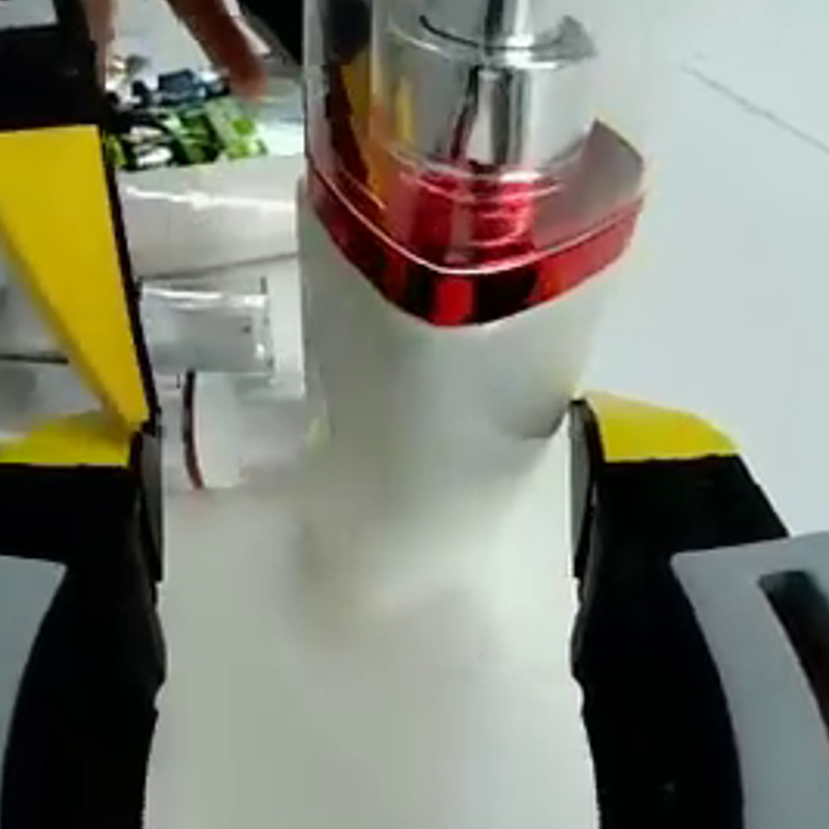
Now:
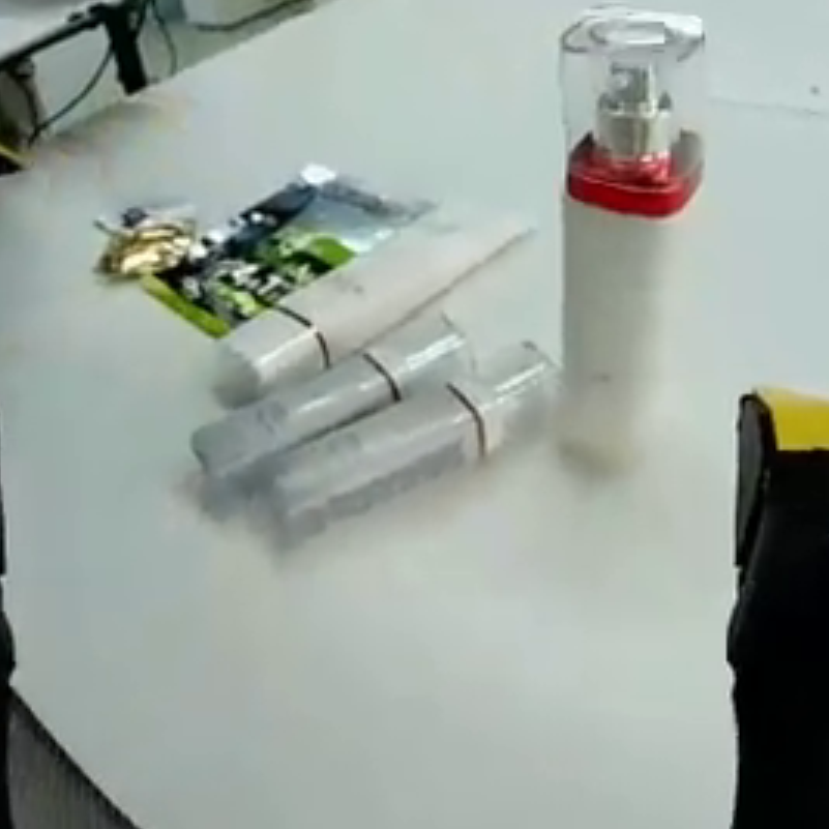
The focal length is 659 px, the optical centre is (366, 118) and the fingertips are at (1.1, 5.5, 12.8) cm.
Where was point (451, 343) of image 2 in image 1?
[233, 303]
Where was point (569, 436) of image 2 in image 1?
[311, 514]
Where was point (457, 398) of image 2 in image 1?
[185, 394]
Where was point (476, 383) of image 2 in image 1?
[231, 384]
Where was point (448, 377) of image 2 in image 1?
[199, 362]
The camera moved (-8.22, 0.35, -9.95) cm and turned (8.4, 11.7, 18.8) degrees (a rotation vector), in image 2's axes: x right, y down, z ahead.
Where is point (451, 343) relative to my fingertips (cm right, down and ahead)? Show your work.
Same point in image 1: (233, 303)
Lens distortion: small
With the camera's turn undone = (233, 303) rotated by (-8.4, -11.7, -18.8) degrees = (168, 487)
Shift in x = 168 - 451 = -283 px
Pixels from centre = 168 - 366 = -198 px
Depth = (focal length * move right - pixels from centre * move ahead) / shift = (659 * (-8.22) - (-198) * (-9.95)) / (-283) = (-5416.98 - 1970.1) / (-283) = -7387.08 / (-283) = 26.1 cm
Right of the camera: about 3.6 cm
Down from the camera: about 9.3 cm
From the fingertips = (right, down, depth) - fingertips = (3.6, 9.3, 26.1) - (1.1, 5.5, 12.8) = (2.5, 3.8, 13.3) cm
Between the fingers? no
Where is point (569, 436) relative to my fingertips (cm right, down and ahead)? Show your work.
Same point in image 1: (311, 514)
Lens distortion: significant, but it mostly cancels in the depth
With the camera's turn undone = (311, 514) rotated by (-8.4, -11.7, -18.8) degrees = (328, 687)
Shift in y = 687 - 436 = 251 px
Pixels from centre = 687 - 118 = 569 px
Depth = (focal length * move down - pixels from centre * move ahead) / shift = (659 * 0.35 - 569 * (-9.95)) / 251 = (230.65 - (-5661.55)) / 251 = 5892.2 / 251 = 23.5 cm
Right of the camera: about 8.2 cm
Down from the camera: about 12.8 cm
From the fingertips = (right, down, depth) - fingertips = (8.2, 12.8, 23.5) - (1.1, 5.5, 12.8) = (7.1, 7.3, 10.7) cm
Between the fingers? no
